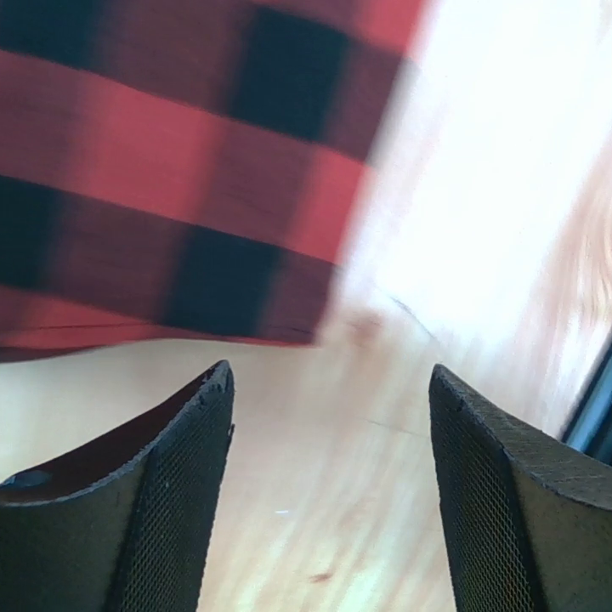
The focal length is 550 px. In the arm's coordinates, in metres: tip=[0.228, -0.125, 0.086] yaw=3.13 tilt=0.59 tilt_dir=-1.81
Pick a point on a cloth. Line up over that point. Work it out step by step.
Cloth: at (74, 164)
Going straight down, the gripper lands at: (303, 303)
Offset right in the image: about -0.078 m
Offset up in the image: about 0.053 m
Image right, in the arm's axes = (cos(yaw), sin(yaw)) = (cos(3.13), sin(3.13)) = (-1.000, 0.012)
Image up, in the arm's axes = (-sin(yaw), cos(yaw)) = (-0.012, -1.000)
Move = offset right * image right + offset up * image up = -0.078 * (-1.000, 0.012) + 0.053 * (-0.012, -1.000) = (0.077, -0.054) m
Target = tip + move = (0.228, -0.125) + (0.077, -0.054) = (0.305, -0.179) m
Distance to move = sqrt(0.077^2 + (-0.054)^2) = 0.094 m
Lined up before moving (within 0.02 m)? 0.094 >= 0.02, so no
